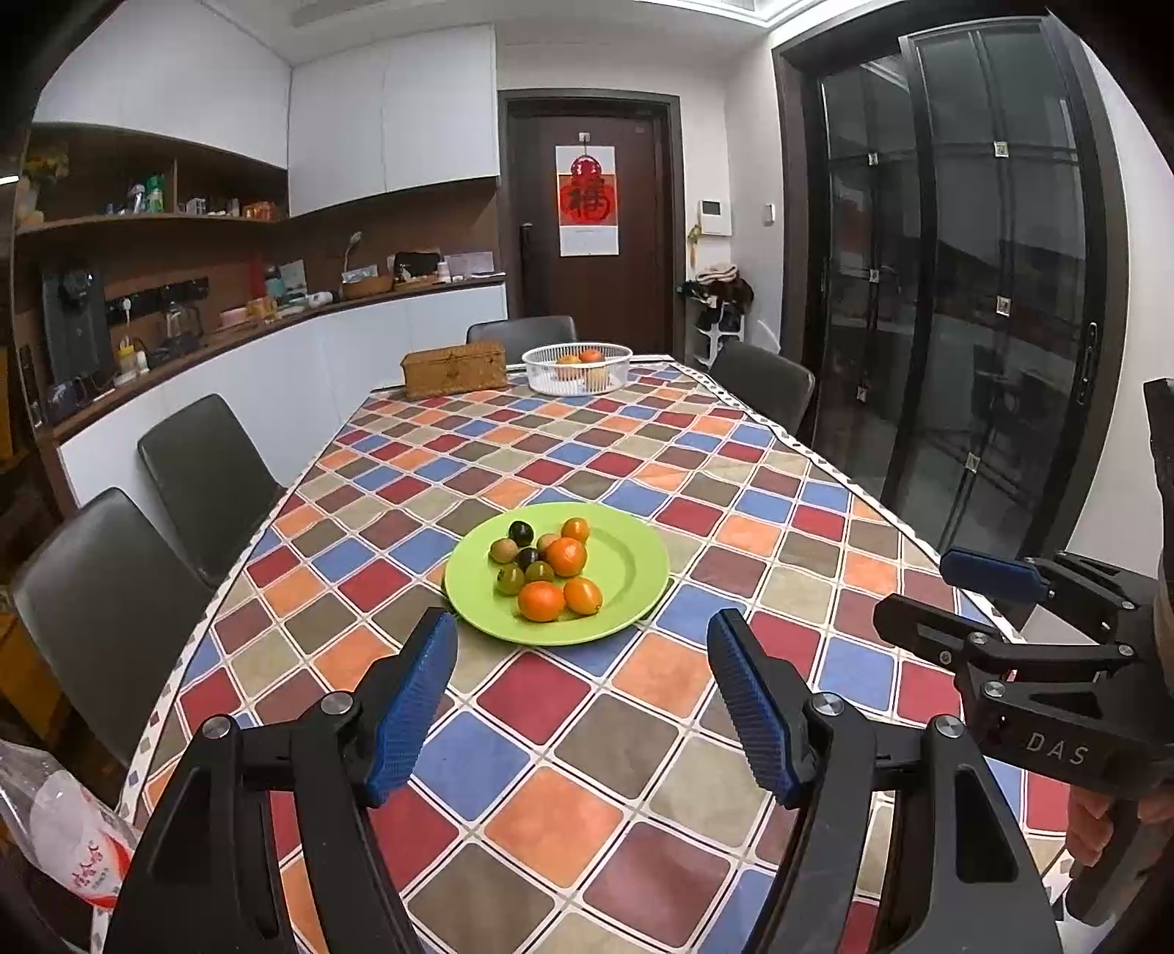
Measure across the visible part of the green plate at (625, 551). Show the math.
True size ≈ 21.8 cm
Opposite edges: (445, 574), (668, 574)
Size in pixels = 668 - 445 = 223 px
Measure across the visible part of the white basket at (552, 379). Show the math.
True size ≈ 23.3 cm
Opposite edges: (526, 371), (629, 367)
Size in pixels = √((629 - 526)² + (371 - 367)²) = 103 px
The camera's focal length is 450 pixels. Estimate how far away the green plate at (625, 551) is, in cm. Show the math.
Distance = focal length × true size / size in pixels = 450 × 21.8 / 223 = 44.0 cm
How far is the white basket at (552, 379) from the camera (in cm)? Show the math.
Distance = focal length × true size / size in pixels = 450 × 23.3 / 103 = 101.8 cm
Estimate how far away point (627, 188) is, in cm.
210.5
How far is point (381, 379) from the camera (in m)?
1.963
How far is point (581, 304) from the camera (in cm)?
241.1
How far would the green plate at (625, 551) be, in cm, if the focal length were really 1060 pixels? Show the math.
Distance = focal length × true size / size in pixels = 1060 × 21.8 / 223 = 103.6 cm
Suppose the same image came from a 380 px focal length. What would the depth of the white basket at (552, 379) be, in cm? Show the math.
Distance = focal length × true size / size in pixels = 380 × 23.3 / 103 = 86.0 cm
